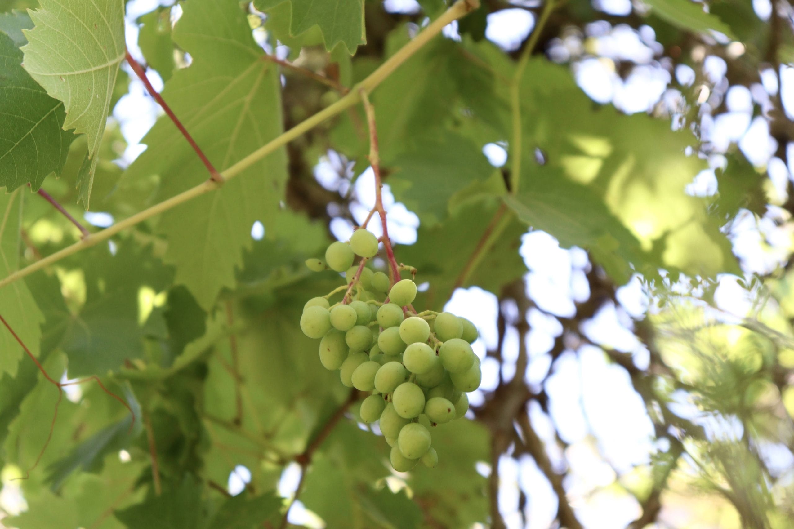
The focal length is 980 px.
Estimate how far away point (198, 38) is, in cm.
58.8
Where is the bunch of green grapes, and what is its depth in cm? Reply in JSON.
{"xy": [393, 350], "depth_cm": 41.6}
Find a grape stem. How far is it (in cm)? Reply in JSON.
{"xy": [379, 186], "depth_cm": 44.6}
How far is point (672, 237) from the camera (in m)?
0.656
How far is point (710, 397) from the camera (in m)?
0.417
